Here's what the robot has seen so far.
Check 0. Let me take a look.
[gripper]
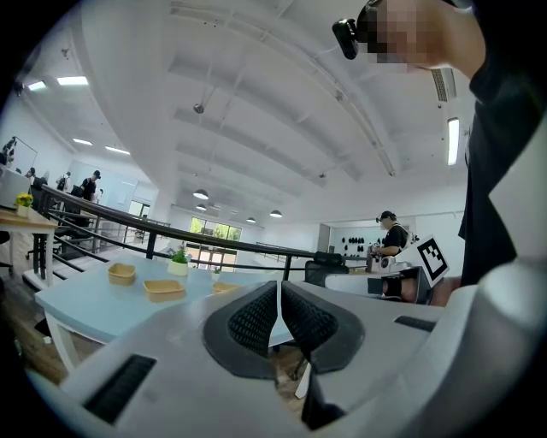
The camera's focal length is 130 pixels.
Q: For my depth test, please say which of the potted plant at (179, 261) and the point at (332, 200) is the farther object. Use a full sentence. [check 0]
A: Between the potted plant at (179, 261) and the point at (332, 200), the more distant from the lens is the point at (332, 200).
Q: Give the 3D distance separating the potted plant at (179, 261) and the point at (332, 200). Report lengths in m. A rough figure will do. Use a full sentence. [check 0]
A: Between the potted plant at (179, 261) and the point at (332, 200), the distance is 4.8 meters.
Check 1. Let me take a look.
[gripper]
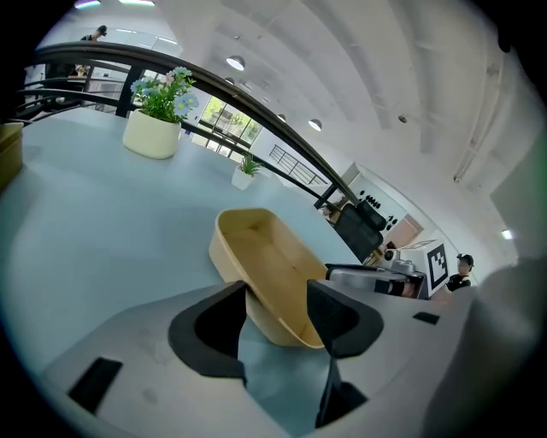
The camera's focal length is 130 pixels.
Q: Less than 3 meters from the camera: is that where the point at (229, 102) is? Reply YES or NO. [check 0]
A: YES
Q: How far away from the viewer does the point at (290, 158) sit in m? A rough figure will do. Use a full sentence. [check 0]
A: The distance from the camera to the point at (290, 158) comes out to 3.9 meters.
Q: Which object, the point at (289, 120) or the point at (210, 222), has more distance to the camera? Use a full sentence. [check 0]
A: Of the point at (289, 120) and the point at (210, 222), the more remote from the camera is the point at (210, 222).
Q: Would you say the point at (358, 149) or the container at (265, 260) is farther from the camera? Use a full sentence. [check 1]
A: Checking the point at (358, 149) against the container at (265, 260), the farther from the camera turns out to be the point at (358, 149).
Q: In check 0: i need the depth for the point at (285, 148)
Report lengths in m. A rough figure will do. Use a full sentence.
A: From the look of it, the point at (285, 148) is 3.4 meters from the camera.
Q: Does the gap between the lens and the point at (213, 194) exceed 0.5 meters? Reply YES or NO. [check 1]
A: NO
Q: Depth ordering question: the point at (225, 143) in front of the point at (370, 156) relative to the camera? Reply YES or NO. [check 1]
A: YES
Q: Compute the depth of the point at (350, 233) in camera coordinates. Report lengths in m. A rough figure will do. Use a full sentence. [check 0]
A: From where the picture was taken, the point at (350, 233) is about 5.2 meters away.
